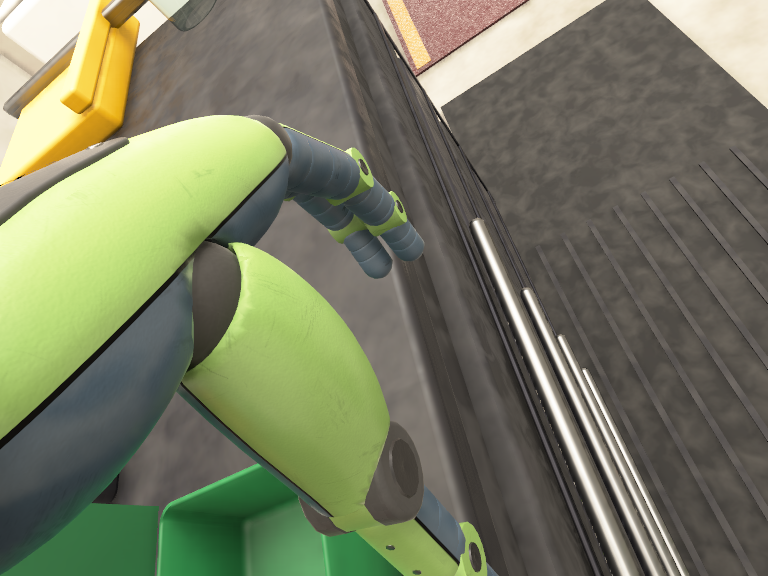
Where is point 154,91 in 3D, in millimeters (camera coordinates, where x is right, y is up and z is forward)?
(-314, 269, 691)

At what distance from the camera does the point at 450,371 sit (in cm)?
34.6

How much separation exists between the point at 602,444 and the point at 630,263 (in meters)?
0.768

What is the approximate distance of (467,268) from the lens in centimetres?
47.4

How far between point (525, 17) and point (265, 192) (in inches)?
76.44

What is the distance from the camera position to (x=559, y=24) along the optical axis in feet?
5.377

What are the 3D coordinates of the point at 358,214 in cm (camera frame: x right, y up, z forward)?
(-1.0, 2.9, 19.7)

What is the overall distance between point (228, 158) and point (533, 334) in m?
0.371

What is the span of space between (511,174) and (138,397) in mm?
1485

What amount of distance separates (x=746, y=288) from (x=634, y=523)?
0.774 metres

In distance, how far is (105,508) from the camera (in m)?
0.239

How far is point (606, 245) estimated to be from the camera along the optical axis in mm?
1205

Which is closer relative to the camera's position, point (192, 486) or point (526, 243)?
point (192, 486)

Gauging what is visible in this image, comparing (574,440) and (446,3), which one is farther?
(446,3)

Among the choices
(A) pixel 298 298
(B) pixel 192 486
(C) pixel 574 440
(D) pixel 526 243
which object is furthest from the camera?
(D) pixel 526 243

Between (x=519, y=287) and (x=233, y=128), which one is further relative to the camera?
(x=519, y=287)

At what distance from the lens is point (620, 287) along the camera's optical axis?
1.151 m

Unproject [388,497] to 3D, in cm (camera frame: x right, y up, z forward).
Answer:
(0.1, -4.1, 10.0)

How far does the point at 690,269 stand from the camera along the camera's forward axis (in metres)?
1.089

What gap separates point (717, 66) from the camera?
4.134 ft

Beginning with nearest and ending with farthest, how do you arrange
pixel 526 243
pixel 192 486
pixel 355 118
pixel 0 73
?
pixel 192 486 < pixel 355 118 < pixel 526 243 < pixel 0 73

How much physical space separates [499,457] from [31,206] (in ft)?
1.030

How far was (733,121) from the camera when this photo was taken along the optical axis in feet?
3.867
